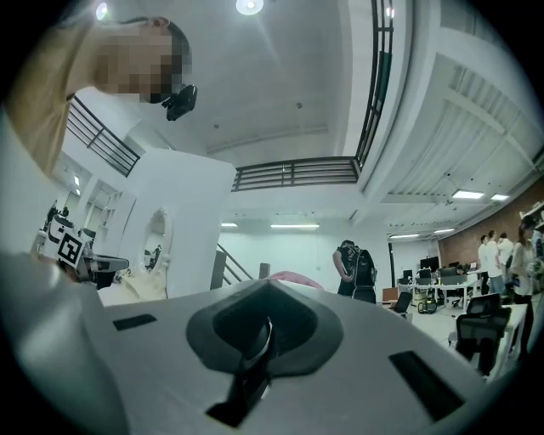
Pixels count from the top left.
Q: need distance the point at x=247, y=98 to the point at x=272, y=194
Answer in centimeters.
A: 379.6
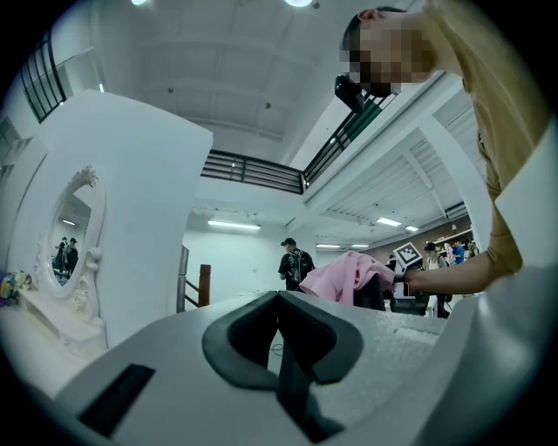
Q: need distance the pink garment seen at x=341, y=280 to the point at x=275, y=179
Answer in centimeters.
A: 303.9
